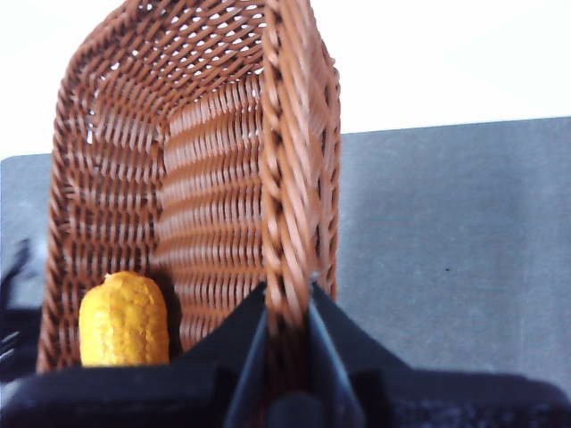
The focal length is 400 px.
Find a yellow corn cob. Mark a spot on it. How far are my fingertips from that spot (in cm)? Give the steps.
Where the fingertips would meet: pixel (292, 290), depth ~ 13.4 cm
Yellow corn cob: pixel (123, 319), depth ~ 19.6 cm
Ahead = object depth - fingertip depth = 19.6 - 13.4 = 6.2 cm
Right of the fingertips ~ -8.2 cm
Down from the fingertips ~ 2.6 cm
Distance = sqrt(ahead**2 + right**2 + down**2) = sqrt(6.2**2 + (-8.2)**2 + 2.6**2) = 10.6 cm
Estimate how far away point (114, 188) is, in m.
0.251
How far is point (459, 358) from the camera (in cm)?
47.5
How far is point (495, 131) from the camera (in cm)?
66.4
